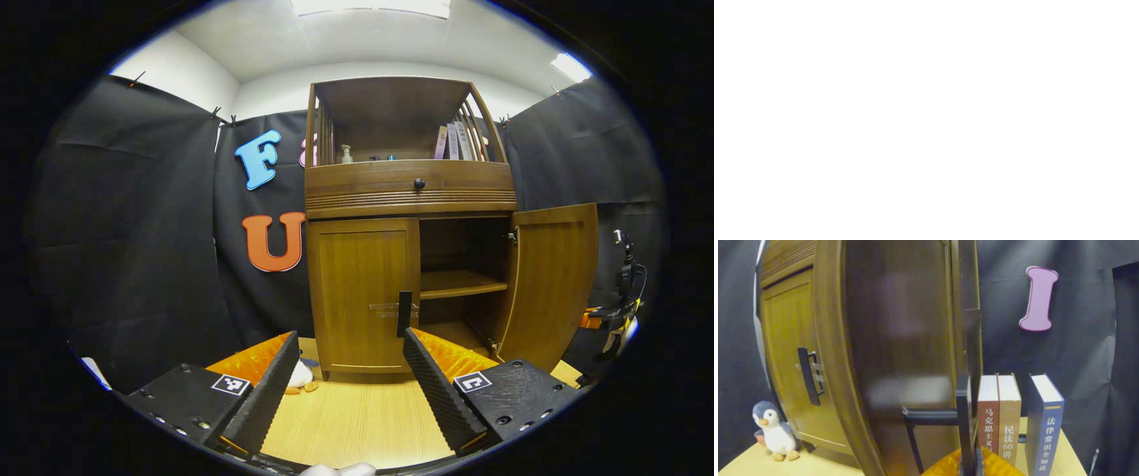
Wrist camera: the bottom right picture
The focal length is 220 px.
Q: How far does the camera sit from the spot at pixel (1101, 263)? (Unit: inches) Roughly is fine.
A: 25 in
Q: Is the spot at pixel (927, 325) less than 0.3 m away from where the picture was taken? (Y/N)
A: Y
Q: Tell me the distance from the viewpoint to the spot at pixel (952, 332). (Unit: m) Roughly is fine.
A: 0.32 m
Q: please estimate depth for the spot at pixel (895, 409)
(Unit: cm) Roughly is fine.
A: 14 cm
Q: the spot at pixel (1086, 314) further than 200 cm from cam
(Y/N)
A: N
